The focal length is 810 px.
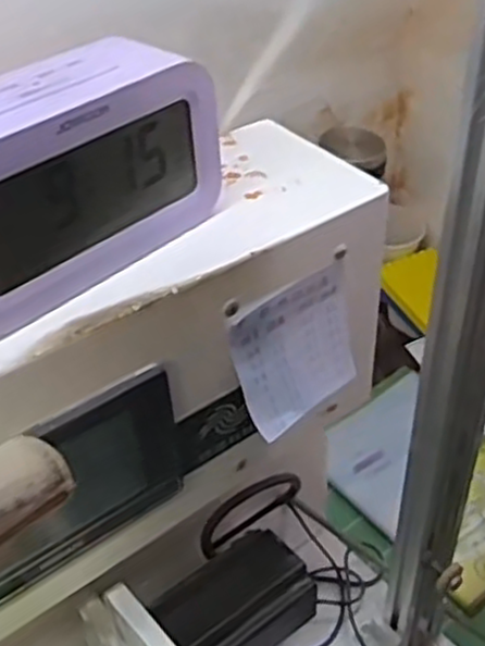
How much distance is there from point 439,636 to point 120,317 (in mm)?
364

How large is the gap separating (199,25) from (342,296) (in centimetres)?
26.8

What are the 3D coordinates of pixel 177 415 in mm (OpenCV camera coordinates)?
(-30, 44, 383)

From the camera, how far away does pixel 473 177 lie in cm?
30.9

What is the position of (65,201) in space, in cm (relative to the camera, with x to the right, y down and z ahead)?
(-6.8, -4.7, 33.2)

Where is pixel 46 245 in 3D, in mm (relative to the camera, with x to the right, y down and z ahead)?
(-76, -30, 333)

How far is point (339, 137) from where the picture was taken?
725 mm

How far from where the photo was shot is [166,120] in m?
0.35

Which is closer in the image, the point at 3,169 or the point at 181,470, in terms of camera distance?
the point at 3,169

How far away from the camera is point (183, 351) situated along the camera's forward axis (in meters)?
0.37

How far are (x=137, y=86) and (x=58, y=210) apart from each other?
5.8cm

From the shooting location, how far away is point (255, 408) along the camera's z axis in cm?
40.7

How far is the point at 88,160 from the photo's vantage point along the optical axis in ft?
1.08

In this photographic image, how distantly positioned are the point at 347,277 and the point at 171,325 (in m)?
0.11

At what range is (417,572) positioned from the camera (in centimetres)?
46.7

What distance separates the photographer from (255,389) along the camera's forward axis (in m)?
0.41

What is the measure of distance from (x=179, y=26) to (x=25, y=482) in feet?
1.40

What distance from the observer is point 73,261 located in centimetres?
34.8

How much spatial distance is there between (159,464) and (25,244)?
0.13m
